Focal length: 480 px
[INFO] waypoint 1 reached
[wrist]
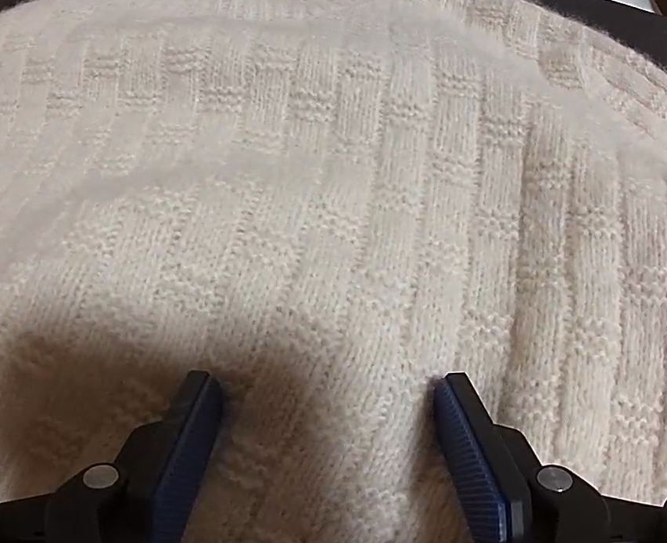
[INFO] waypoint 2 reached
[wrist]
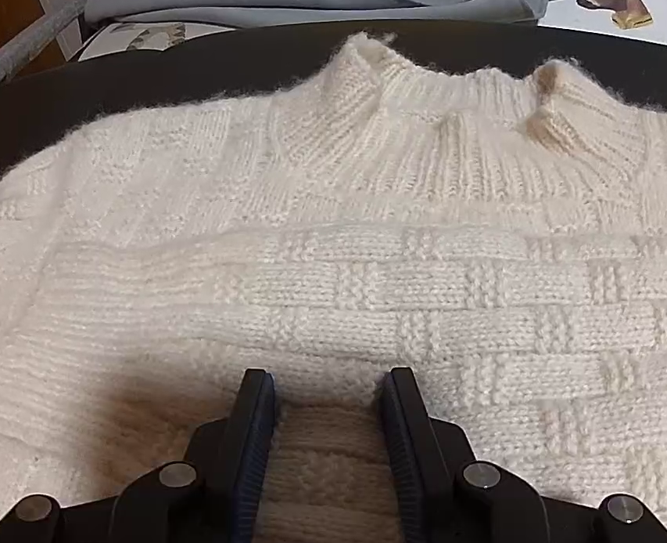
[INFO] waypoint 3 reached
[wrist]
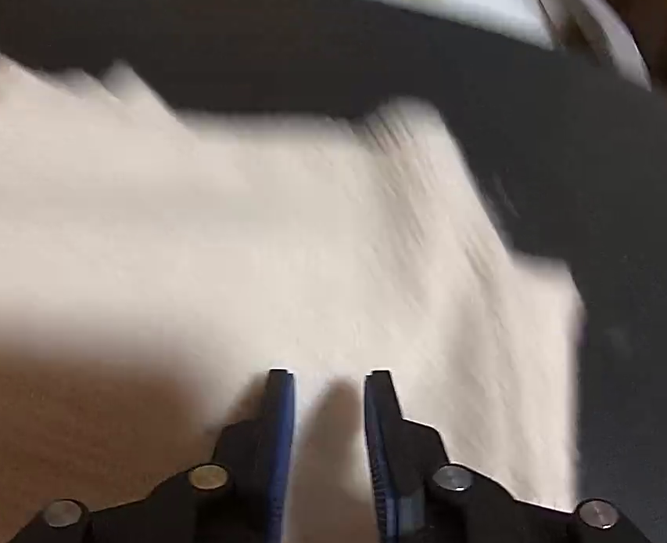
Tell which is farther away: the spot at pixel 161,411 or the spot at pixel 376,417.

spot at pixel 161,411

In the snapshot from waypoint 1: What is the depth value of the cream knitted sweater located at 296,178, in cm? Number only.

15.3

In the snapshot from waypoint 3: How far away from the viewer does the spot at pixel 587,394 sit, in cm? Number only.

21.0

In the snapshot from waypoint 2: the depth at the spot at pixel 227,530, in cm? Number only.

6.8

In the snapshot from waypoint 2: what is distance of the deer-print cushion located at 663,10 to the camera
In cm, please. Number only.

44.8

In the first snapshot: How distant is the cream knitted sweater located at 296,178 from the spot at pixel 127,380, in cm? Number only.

8.1

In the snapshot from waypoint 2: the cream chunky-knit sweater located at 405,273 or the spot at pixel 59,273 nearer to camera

cream chunky-knit sweater located at 405,273

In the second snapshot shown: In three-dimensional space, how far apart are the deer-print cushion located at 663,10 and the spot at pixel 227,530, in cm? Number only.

69.9

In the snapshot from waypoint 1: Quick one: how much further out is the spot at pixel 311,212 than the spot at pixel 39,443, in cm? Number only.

3.8

